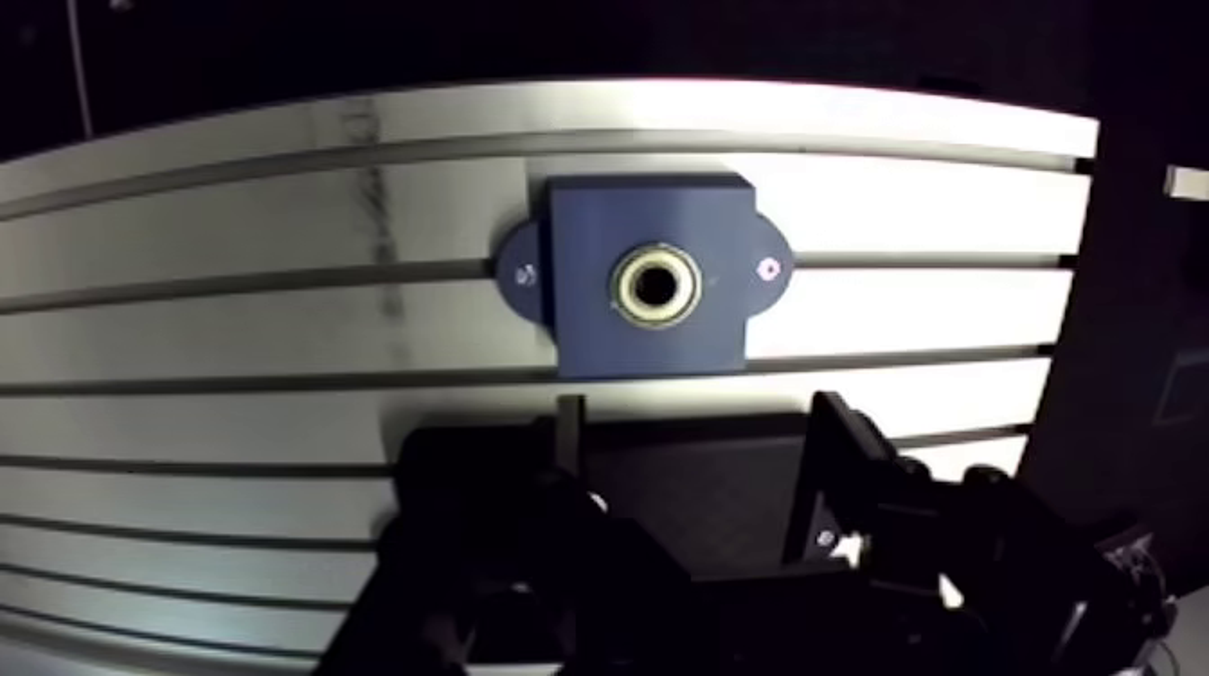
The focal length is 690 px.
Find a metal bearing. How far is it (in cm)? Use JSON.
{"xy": [657, 274], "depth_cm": 25.5}
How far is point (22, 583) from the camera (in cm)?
36.4
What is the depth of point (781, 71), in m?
0.247
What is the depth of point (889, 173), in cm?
26.2
